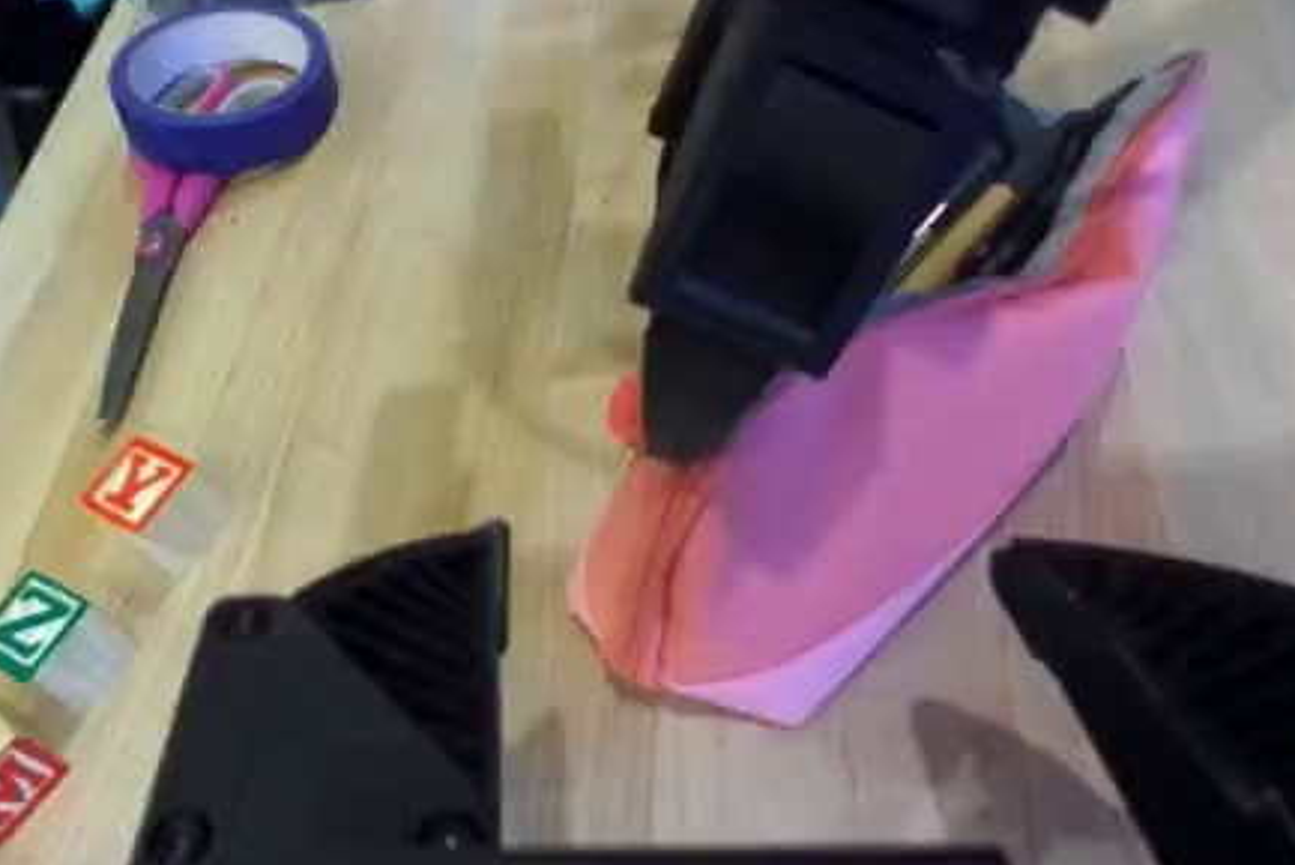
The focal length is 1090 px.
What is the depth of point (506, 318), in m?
0.402
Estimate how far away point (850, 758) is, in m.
0.289
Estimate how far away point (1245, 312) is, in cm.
33.9
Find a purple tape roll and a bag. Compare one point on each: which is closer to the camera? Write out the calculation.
Purple tape roll: pixel (225, 85), depth ≈ 51.1 cm
Bag: pixel (907, 486), depth ≈ 27.2 cm
Compare the depths: 27.2 < 51.1
Answer: bag
